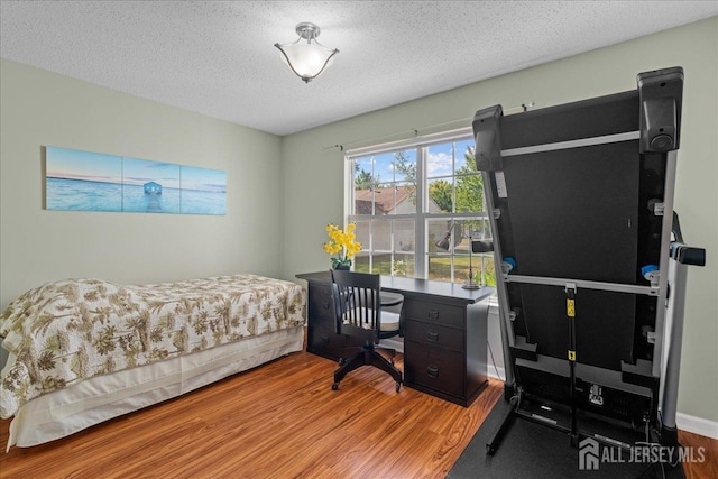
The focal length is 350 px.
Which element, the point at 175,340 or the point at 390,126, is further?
the point at 390,126

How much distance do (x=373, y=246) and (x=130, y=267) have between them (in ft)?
7.59

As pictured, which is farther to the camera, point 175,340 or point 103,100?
point 103,100

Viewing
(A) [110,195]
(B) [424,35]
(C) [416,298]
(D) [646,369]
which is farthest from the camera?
(A) [110,195]

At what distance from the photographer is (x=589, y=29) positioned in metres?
2.12

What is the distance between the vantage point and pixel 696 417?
6.77 feet

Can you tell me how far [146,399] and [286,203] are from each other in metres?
2.67

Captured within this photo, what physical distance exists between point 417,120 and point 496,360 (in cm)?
219

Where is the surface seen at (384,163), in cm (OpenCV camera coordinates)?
(26, -79, 358)

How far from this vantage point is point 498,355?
2771 millimetres

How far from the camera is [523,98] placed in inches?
104

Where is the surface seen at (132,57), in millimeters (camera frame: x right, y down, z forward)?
(-1616, -1299, 2484)

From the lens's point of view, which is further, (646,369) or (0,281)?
(0,281)

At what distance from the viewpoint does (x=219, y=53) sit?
2.41 metres

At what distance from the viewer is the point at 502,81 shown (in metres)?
2.73

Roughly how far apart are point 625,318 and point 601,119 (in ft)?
2.86

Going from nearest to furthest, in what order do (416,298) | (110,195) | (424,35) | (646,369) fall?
(646,369), (424,35), (416,298), (110,195)

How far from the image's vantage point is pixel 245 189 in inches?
163

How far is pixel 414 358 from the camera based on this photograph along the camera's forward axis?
2.62m

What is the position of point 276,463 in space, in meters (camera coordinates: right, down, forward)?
(-0.43, 1.16, 1.80)

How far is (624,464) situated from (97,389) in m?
2.88

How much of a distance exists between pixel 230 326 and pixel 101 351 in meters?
0.85

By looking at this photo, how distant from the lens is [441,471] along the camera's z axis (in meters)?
1.73
